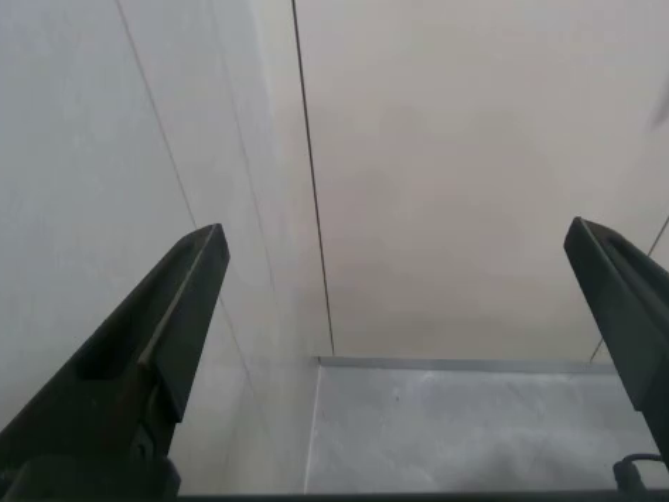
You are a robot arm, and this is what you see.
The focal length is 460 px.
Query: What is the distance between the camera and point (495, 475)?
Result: 24.8 inches
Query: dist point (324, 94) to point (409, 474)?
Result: 20.4 inches
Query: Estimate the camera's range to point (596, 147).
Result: 19.2 inches
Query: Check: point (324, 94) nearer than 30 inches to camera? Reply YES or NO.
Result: YES
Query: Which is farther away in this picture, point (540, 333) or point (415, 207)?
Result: Point (540, 333)
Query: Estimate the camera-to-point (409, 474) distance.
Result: 25.4 inches
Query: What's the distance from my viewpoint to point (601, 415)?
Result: 27.3 inches
